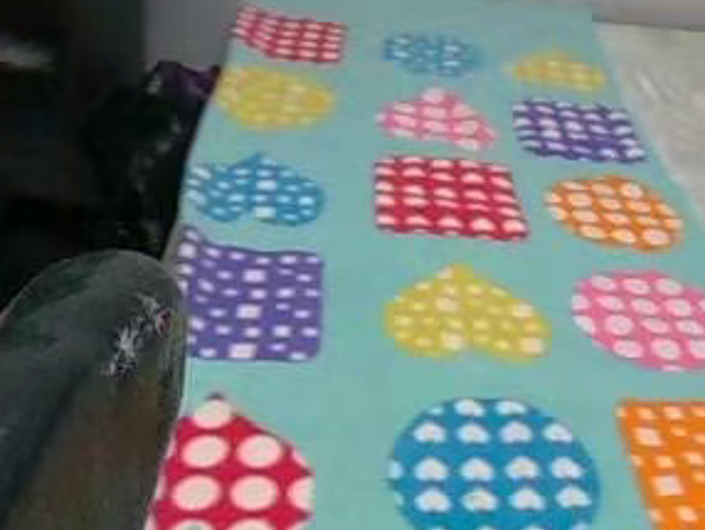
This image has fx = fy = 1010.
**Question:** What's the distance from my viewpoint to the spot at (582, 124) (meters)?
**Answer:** 1.07 meters

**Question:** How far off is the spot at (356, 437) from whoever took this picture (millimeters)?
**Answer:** 643 millimeters

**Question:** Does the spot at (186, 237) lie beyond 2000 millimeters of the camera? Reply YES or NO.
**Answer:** NO

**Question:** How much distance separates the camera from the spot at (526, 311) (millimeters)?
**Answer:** 773 millimeters

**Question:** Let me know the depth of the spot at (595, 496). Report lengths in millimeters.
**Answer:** 611 millimeters

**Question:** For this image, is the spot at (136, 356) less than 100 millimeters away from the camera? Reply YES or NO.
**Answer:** YES

